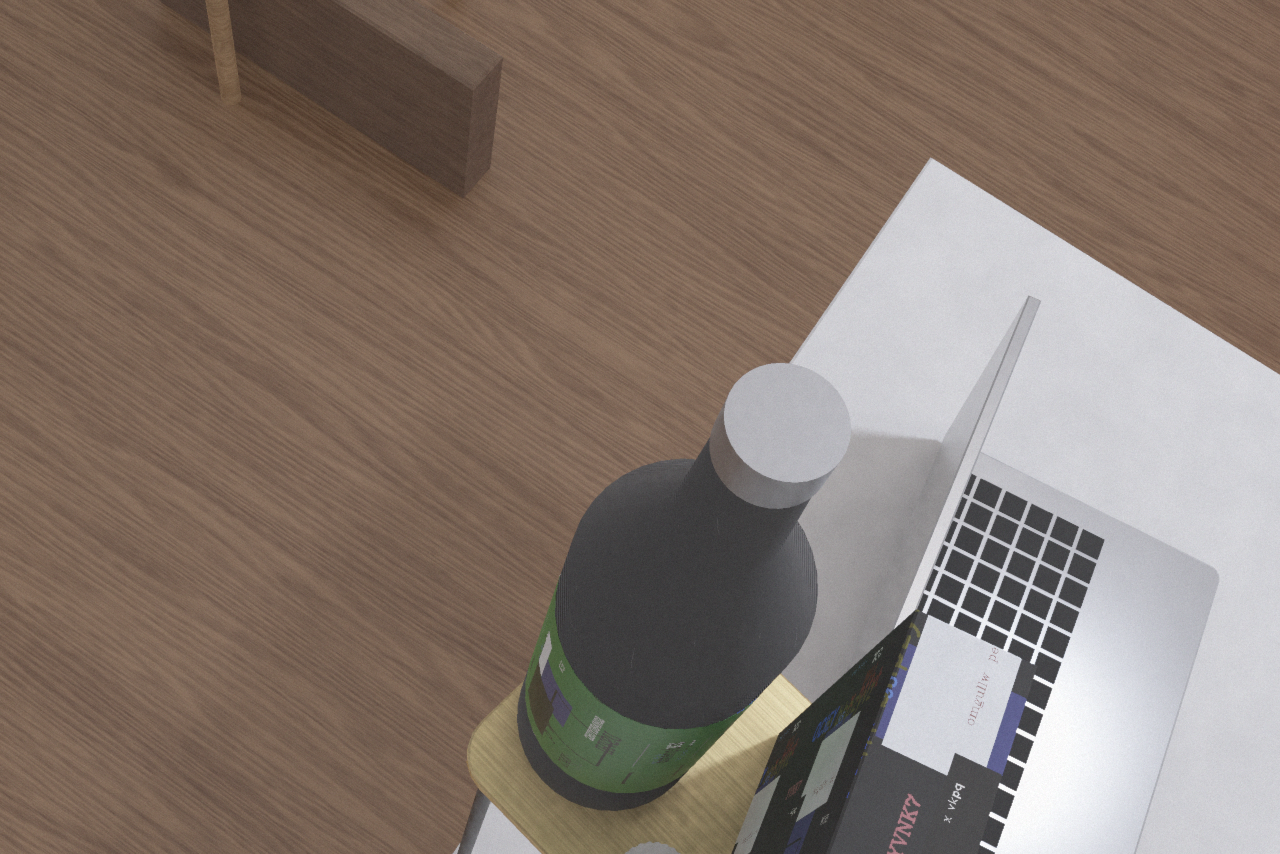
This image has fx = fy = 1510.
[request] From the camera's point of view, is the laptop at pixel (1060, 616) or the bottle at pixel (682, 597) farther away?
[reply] Comparing how far the bottle at pixel (682, 597) and the laptop at pixel (1060, 616) are from the camera, the farther is the laptop.
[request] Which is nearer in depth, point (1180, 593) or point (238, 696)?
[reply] In this photo, of point (1180, 593) and point (238, 696), the one closer to the camera is point (1180, 593).
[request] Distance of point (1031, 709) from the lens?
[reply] Point (1031, 709) sits 95.9 cm from the camera.
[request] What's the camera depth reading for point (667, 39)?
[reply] The image puts point (667, 39) at a depth of 232.0 cm.
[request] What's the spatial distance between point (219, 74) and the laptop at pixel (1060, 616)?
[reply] distance from point (219, 74) to the laptop at pixel (1060, 616) is roughly 152.6 cm
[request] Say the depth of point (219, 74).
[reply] The depth of point (219, 74) is 209.4 cm.
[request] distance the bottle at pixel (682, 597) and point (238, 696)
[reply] Going straight from the bottle at pixel (682, 597) to point (238, 696) covers 152.7 cm.
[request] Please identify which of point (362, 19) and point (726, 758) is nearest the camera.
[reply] Of point (362, 19) and point (726, 758), the one in front from the camera's view is point (726, 758).
